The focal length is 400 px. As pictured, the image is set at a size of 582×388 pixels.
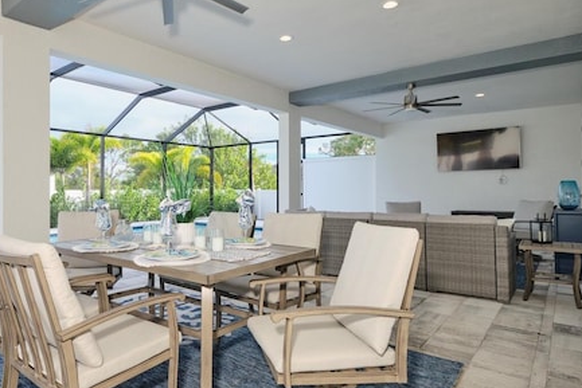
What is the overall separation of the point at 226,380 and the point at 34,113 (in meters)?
2.71

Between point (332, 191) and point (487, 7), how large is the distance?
6.91 meters

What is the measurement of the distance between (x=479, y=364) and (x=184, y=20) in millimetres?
3537

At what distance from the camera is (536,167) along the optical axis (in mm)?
8298

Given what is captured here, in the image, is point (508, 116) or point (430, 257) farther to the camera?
point (508, 116)

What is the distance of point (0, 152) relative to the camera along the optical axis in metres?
2.93

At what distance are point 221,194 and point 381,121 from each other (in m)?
4.23

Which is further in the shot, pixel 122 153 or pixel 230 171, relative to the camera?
pixel 230 171

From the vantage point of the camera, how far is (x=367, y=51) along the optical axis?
15.6 feet

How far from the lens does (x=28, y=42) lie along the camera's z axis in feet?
10.2

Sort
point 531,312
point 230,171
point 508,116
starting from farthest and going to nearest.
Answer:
point 230,171 > point 508,116 > point 531,312

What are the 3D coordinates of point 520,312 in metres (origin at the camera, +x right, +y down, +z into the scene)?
(1.88, 0.99, 3.63)

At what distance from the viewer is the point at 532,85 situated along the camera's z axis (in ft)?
21.8

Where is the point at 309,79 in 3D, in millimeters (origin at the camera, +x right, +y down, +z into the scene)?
(237, -1635, 5769)

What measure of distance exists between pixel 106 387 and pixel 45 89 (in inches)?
114

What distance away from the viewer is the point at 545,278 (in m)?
4.03

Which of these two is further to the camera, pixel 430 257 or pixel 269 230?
pixel 430 257

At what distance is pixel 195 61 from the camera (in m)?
4.73

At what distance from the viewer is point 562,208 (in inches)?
198

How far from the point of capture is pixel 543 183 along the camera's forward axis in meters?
8.23

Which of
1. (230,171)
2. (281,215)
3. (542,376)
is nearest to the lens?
(542,376)

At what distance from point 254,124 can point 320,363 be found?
8086 millimetres

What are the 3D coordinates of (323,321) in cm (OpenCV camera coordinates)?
(14, 60, 190)
